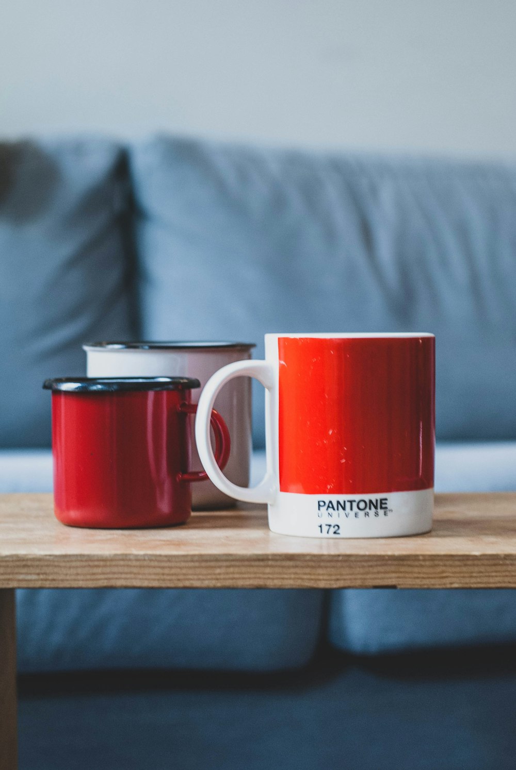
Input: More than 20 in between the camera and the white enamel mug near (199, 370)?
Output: Yes.
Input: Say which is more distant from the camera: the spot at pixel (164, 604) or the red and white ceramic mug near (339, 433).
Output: The spot at pixel (164, 604).
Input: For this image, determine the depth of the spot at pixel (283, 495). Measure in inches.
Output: 24.2 in.
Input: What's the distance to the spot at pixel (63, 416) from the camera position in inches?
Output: 24.9 in.
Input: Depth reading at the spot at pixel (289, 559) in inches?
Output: 22.2 in.
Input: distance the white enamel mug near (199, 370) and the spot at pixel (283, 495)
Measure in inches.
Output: 4.4 in.
